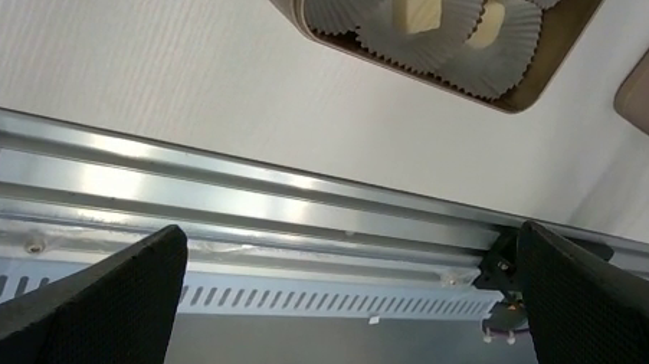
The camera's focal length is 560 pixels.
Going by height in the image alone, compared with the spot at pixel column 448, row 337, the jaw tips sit higher.
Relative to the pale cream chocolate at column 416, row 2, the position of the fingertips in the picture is lower.
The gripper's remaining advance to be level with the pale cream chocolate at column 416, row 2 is 19.6cm.
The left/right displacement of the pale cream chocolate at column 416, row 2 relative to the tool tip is 3.8cm to the right.
